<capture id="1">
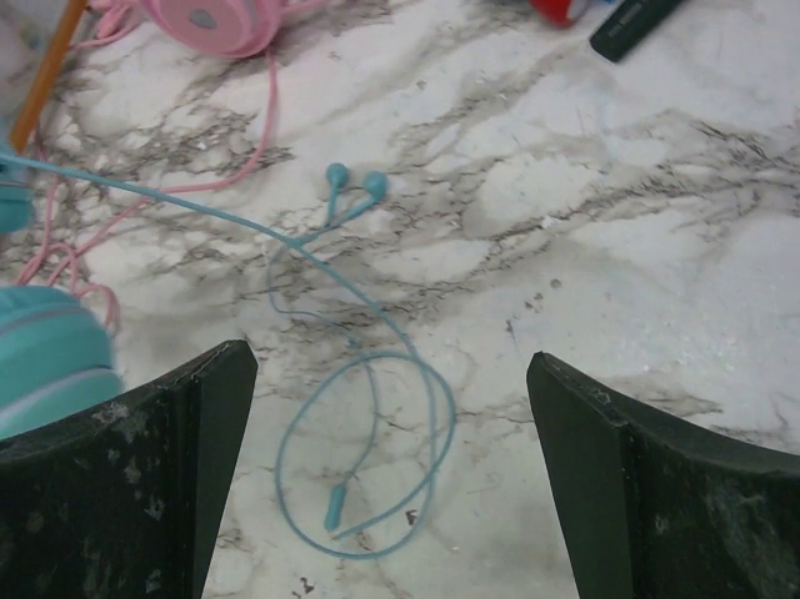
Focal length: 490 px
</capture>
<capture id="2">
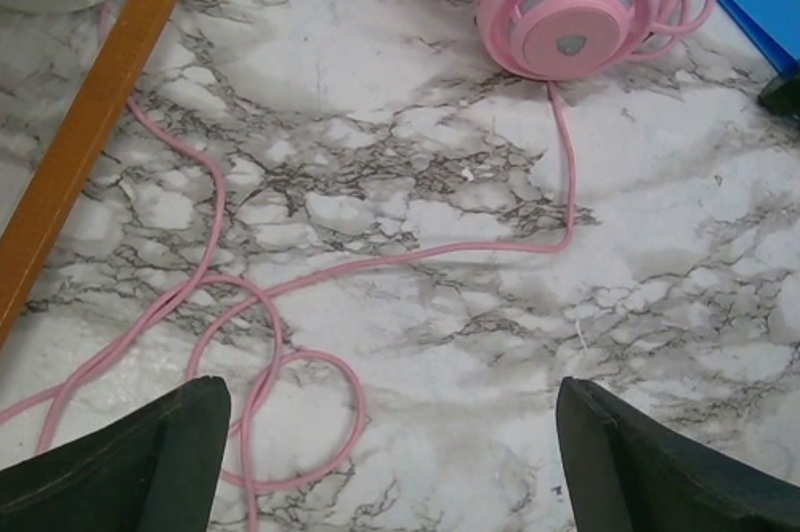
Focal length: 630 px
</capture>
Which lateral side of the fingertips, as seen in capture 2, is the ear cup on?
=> right
